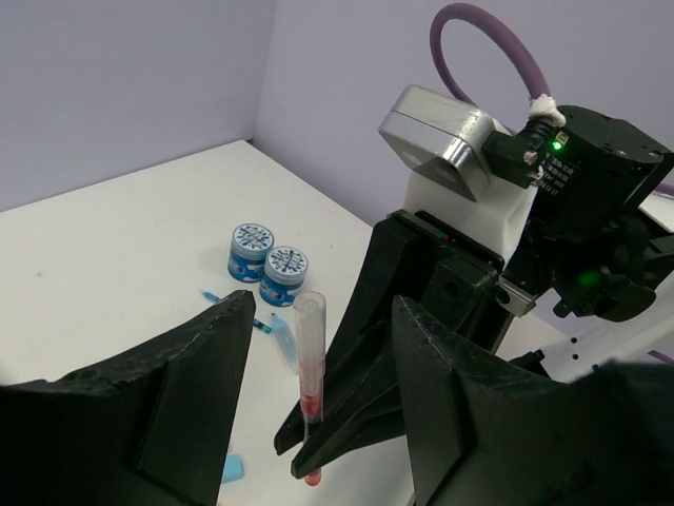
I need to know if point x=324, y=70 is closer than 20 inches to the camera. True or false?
false

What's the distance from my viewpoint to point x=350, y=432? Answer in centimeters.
Around 19.2 centimeters.

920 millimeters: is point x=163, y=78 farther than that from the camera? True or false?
false

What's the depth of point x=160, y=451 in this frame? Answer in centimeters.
The depth is 7.6 centimeters.

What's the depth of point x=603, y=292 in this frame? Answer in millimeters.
It's roughly 254 millimeters from the lens.

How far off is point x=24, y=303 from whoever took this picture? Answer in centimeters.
I'd say 51.9 centimeters.

